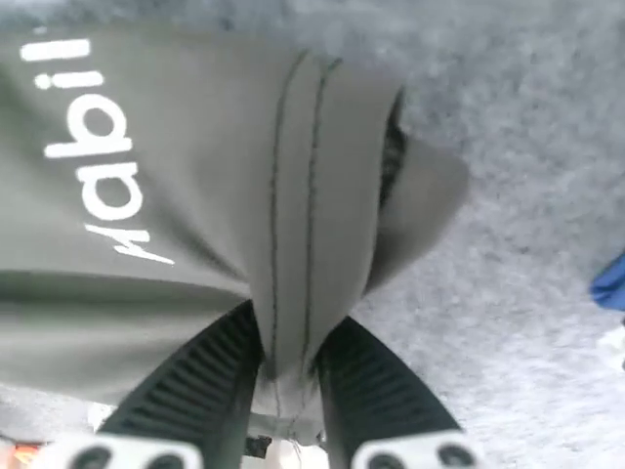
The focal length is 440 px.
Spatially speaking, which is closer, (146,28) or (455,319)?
(146,28)

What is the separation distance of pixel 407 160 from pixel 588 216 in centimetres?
5.5

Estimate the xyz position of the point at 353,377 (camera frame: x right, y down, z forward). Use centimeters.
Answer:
(0.7, 3.2, 10.0)

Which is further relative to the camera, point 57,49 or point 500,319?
point 500,319

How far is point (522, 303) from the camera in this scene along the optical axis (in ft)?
0.485

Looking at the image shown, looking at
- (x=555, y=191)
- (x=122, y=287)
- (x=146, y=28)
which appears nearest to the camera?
(x=146, y=28)

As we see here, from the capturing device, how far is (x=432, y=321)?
0.159 meters

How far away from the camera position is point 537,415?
196 mm

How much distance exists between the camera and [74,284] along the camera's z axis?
0.147 m

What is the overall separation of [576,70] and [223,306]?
0.119 m

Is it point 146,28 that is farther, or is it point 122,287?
point 122,287

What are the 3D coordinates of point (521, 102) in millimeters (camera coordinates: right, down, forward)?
(46, -30, 101)

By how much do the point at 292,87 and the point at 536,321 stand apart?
0.385ft

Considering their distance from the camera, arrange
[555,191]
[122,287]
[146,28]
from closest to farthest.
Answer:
1. [146,28]
2. [555,191]
3. [122,287]

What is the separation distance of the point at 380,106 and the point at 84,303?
0.396ft

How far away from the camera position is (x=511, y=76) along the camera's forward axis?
97 mm

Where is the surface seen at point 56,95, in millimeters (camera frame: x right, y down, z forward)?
(-61, -32, 101)

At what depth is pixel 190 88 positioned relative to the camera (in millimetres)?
97

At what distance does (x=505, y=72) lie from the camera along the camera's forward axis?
3.81 inches

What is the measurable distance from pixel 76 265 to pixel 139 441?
8.4 cm

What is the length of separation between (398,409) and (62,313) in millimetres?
125

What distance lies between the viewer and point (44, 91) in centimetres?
10.1

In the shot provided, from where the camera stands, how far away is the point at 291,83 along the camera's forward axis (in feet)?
0.312
